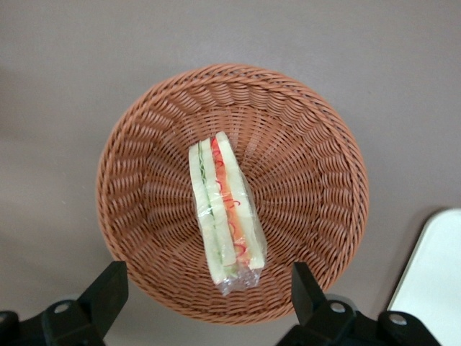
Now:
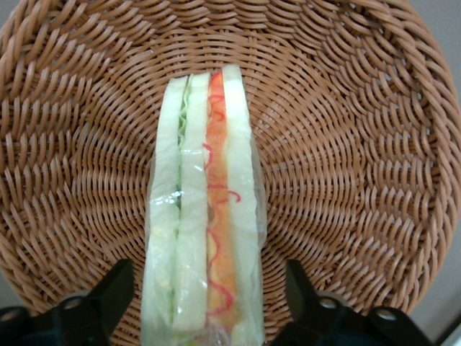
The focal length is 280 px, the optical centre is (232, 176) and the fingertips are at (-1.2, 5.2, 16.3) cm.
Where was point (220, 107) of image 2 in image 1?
[219, 157]
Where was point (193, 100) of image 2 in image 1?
[205, 157]
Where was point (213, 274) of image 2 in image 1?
[235, 240]
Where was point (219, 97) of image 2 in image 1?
[217, 152]
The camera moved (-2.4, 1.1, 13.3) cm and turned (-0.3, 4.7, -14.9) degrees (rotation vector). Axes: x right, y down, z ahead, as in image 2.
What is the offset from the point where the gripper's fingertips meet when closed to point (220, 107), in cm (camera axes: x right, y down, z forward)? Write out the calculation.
In image 1: (219, 157)
Lens distortion: small
Corrected for the turn = (219, 157) rotated by (0.3, -4.7, 14.9) degrees = (202, 150)
Parallax in y = 150 - 107 = 43 px
Pixels from centre = 150 - 176 = -26 px
Depth = (focal length · move down - pixels from centre · move ahead) / parallax = (280 · 1.1 - (-26) · 13.3) / 43 = (308 - (-345.8)) / 43 = 653.8 / 43 = 15.2 cm
Right of the camera = (x - centre x) · depth / focal length = (220 - 232) · 15.2 / 280 = -0.7 cm
Down from the camera = (y - centre y) · depth / focal length = (107 - 176) · 15.2 / 280 = -3.7 cm
From the fingertips = (right, down, depth) - fingertips = (-0.7, -3.7, 15.2) - (-1.2, 5.2, 16.3) = (0.5, -8.9, -1.1) cm
Would the fingertips close on that exact spot? no
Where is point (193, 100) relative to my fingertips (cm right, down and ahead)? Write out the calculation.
In image 1: (205, 157)
Lens distortion: small
Corrected for the turn = (205, 157) rotated by (0.3, -4.7, 14.9) degrees = (188, 146)
Parallax in y = 146 - 100 = 46 px
Pixels from centre = 146 - 176 = -30 px
Depth = (focal length · move down - pixels from centre · move ahead) / parallax = (280 · 1.1 - (-30) · 13.3) / 46 = (308 - (-399)) / 46 = 707 / 46 = 15.4 cm
Right of the camera = (x - centre x) · depth / focal length = (193 - 232) · 15.4 / 280 = -2.1 cm
Down from the camera = (y - centre y) · depth / focal length = (100 - 176) · 15.4 / 280 = -4.2 cm
From the fingertips = (right, down, depth) - fingertips = (-2.1, -4.2, 15.4) - (-1.2, 5.2, 16.3) = (-0.9, -9.4, -0.9) cm
Would the fingertips close on that exact spot? no
